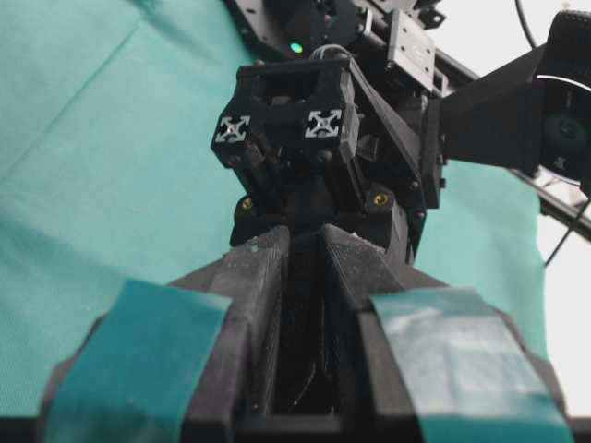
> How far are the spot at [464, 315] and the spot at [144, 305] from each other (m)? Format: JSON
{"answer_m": 0.047}
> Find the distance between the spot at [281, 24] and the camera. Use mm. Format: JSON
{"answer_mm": 599}
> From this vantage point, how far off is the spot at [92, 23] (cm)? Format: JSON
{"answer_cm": 50.9}
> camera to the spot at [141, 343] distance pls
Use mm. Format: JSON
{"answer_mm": 79}
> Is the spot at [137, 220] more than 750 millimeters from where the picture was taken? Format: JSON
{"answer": false}
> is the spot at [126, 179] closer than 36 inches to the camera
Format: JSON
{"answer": true}
